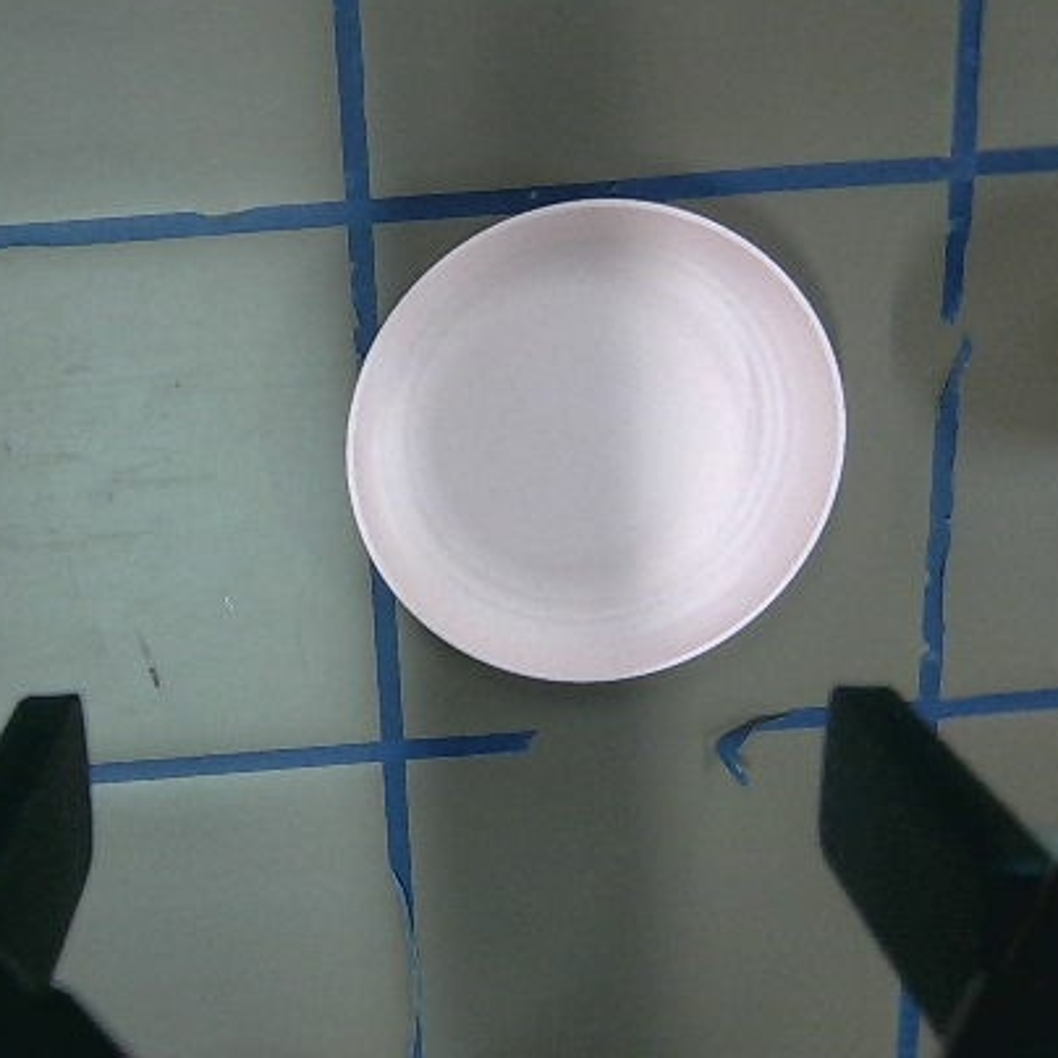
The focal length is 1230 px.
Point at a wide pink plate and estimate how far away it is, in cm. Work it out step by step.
Location: (595, 417)
Edges: (349, 441), (841, 441)
Apparent span = 841 - 349 = 492 px
True span ≈ 19.5 cm
Depth = focal length × true span / apparent span = 1230 × 19.5 / 492 = 48.8 cm
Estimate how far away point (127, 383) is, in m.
0.498
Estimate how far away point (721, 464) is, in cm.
50.8
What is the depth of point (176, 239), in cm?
48.3
